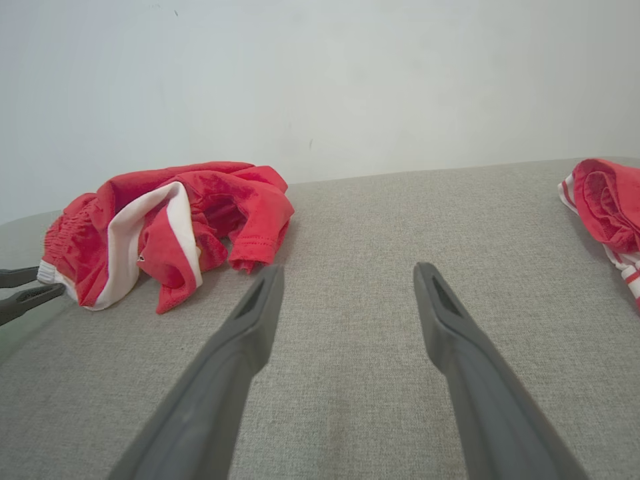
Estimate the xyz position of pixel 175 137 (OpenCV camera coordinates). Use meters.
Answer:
(-0.286, -0.204, 0.682)

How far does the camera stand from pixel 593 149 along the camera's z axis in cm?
51.9

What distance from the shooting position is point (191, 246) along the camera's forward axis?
0.240 metres

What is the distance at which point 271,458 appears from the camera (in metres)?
0.160

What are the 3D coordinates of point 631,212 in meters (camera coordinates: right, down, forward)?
(0.211, -0.019, 0.194)

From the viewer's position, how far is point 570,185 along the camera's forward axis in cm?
26.1

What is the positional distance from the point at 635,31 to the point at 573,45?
0.090 m

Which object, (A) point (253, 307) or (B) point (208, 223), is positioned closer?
(A) point (253, 307)

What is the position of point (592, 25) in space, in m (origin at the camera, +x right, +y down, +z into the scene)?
(0.405, -0.323, 0.428)

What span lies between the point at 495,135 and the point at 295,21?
386mm

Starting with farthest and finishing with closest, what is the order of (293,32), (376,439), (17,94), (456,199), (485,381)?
(17,94) → (293,32) → (456,199) → (376,439) → (485,381)

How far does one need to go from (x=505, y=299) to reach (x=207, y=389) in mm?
195

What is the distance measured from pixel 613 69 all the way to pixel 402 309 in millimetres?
569

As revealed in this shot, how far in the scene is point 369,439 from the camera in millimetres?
155

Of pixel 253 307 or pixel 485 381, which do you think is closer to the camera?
pixel 485 381

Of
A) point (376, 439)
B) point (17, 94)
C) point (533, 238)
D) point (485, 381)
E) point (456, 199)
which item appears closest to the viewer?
point (485, 381)

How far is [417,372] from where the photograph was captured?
17.5 cm

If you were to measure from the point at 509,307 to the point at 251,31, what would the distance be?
57.1 centimetres

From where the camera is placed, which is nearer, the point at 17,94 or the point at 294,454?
the point at 294,454

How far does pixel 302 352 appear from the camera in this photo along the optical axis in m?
0.200

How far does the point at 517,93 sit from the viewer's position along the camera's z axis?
50.2cm

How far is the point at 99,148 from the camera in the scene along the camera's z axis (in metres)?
0.735

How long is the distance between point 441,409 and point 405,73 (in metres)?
0.522
